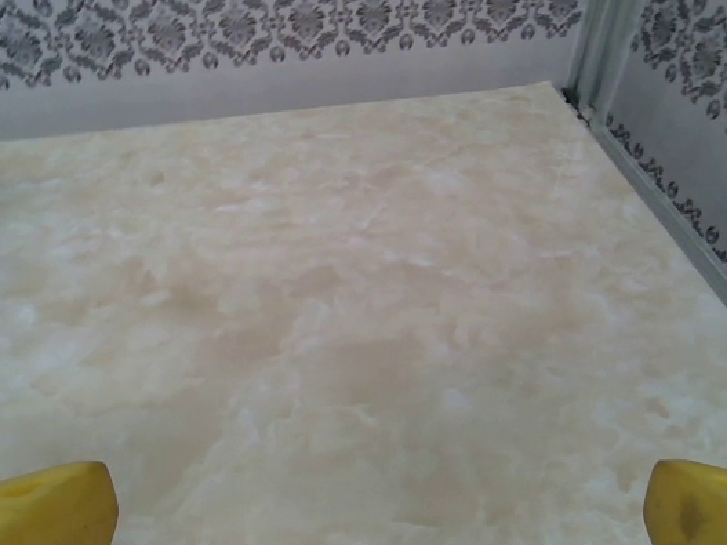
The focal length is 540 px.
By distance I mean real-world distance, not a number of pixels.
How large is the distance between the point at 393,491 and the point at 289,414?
0.230ft

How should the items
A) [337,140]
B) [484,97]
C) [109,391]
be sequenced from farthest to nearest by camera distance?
[484,97] → [337,140] → [109,391]

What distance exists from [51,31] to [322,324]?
0.348 m

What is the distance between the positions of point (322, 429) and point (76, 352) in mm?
159

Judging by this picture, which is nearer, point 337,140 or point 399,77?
point 337,140

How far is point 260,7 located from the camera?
46.8cm

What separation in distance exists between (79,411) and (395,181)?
0.269 m

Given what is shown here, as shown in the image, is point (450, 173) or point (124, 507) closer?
point (124, 507)

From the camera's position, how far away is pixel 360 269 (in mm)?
366

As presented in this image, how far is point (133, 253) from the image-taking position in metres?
0.383

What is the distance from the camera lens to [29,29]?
0.452 m

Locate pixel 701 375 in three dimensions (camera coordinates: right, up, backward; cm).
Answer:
(19.5, -6.0, -30.3)

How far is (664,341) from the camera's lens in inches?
12.61

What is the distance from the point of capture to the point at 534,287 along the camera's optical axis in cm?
35.2

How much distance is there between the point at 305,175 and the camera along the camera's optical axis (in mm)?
440

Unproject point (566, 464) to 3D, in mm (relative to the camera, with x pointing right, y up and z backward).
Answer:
(103, -97, -270)

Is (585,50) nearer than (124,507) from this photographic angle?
No

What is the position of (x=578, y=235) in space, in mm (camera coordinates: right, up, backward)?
(154, 27, -385)

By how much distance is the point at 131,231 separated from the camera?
0.399 meters

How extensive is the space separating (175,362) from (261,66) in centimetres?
30.2

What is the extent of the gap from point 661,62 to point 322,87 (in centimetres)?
30.6

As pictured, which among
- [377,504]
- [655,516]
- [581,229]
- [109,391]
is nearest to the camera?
[655,516]

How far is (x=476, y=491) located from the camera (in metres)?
0.261
